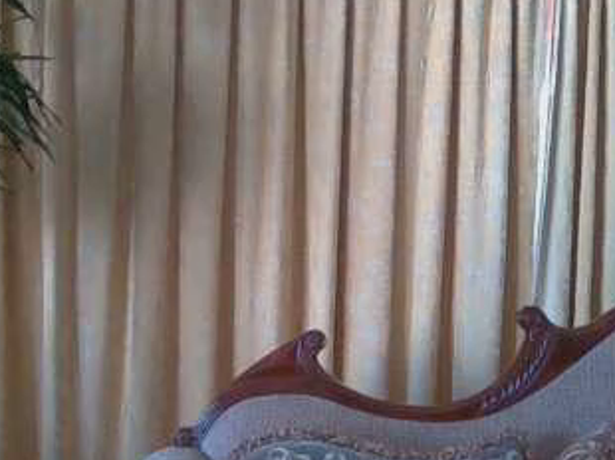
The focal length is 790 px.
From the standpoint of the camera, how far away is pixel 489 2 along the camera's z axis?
253.9 cm

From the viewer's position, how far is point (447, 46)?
253.9 centimetres

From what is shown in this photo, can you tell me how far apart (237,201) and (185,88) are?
0.39 meters

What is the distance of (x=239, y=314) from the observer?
253.7 centimetres

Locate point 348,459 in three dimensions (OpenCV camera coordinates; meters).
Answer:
(0.091, 0.512, 1.697)

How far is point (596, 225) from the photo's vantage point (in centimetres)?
253.3

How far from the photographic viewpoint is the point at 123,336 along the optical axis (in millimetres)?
2540

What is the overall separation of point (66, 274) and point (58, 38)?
73.6 cm

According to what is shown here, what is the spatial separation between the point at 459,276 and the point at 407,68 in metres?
0.68

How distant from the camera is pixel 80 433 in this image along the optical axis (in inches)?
98.17

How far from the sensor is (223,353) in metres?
2.52

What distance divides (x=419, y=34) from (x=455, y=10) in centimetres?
13.2

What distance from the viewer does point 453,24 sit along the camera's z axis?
2.54m

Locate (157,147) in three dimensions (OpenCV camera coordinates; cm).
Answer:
(-47.3, -25.3, 254.3)

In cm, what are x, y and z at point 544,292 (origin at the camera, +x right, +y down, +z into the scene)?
(76.1, 20.2, 248.4)

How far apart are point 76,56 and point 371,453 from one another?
1.58 m

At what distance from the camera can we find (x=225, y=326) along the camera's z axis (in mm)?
2529

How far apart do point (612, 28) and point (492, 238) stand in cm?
77.4
